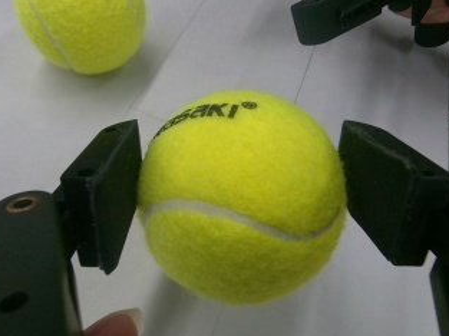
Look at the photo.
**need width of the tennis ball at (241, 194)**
That'd be about 0.061 m.

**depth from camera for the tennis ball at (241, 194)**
About 0.077 m.

